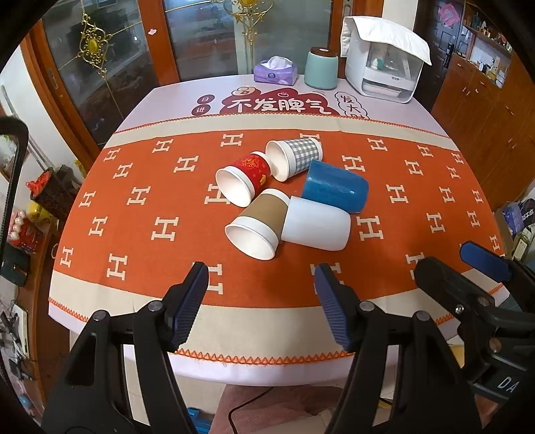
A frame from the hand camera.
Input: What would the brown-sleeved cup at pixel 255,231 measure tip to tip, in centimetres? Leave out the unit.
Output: 9.6
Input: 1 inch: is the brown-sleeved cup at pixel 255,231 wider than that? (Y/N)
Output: Y
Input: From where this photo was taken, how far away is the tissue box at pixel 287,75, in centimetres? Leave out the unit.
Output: 56.7
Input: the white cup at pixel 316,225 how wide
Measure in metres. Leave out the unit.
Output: 0.062
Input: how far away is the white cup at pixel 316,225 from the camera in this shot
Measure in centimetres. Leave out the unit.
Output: 26.7
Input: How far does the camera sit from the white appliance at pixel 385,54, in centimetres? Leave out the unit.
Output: 43.9
